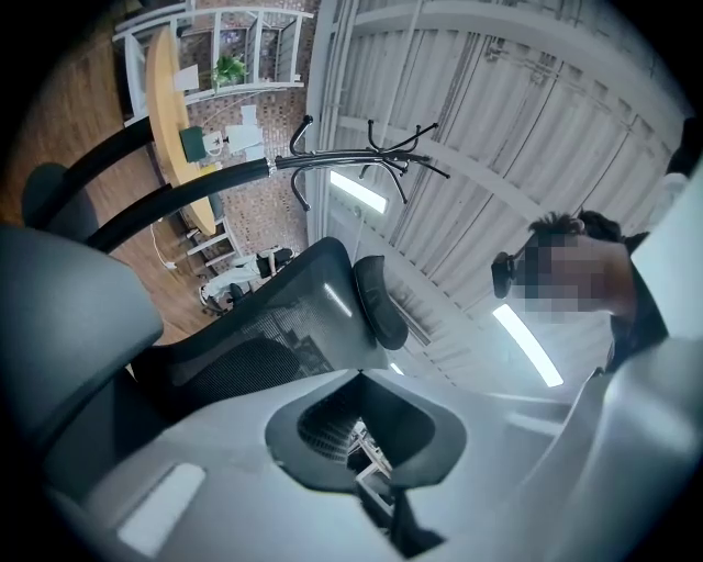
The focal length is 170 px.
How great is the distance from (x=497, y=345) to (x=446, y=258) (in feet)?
4.997

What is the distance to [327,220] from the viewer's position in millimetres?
3294

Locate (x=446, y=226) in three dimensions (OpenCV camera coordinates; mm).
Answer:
(1144, -724, 1869)

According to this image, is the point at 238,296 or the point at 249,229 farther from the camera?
the point at 249,229

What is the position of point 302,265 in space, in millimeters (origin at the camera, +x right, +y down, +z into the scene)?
(-114, -42, 349)

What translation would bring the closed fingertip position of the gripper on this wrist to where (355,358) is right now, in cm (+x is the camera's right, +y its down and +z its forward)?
(-0.7, 16.6, 35.6)

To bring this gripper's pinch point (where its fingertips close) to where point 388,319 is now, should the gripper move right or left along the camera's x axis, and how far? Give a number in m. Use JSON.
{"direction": "right", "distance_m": 0.105}

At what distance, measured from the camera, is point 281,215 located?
9.758ft

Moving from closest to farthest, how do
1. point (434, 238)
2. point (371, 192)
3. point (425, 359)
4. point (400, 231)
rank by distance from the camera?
point (371, 192) < point (434, 238) < point (400, 231) < point (425, 359)

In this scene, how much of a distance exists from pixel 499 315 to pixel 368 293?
5.050 ft

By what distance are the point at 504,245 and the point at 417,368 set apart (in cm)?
307.7

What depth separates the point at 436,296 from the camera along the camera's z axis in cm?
236.4

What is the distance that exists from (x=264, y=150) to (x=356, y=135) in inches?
55.91

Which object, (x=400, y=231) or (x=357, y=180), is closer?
(x=357, y=180)

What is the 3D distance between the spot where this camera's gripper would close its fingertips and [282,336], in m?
0.252

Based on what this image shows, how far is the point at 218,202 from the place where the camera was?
6.217 ft

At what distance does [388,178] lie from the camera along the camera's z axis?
6.983 ft

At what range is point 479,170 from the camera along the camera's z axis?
1146mm

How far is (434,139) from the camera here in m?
1.405

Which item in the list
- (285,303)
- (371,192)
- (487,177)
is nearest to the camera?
(285,303)

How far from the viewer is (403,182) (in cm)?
199.3

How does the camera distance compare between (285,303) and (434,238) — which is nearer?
(285,303)

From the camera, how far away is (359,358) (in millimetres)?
479

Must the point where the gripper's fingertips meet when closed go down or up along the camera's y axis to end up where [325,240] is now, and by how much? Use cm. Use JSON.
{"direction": "up", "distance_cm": 16.0}

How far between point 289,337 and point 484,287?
7.619 feet

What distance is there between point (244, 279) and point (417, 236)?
8.052 feet

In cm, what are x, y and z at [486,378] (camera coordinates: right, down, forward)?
(227.8, 164.0, 221.9)
